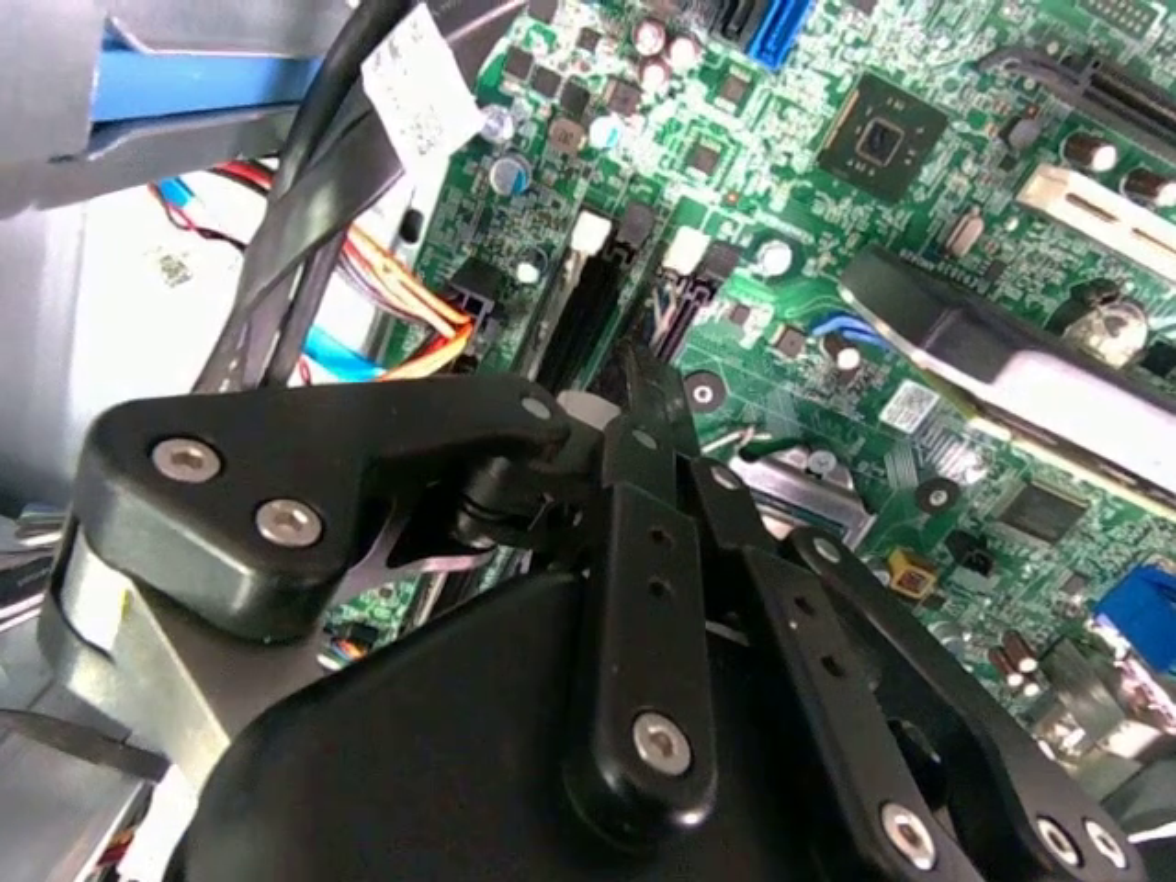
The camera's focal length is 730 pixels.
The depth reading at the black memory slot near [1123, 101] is 5.9 in.
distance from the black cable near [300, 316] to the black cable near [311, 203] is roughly 1.4 in
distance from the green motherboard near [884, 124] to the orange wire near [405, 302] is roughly 4.4 in
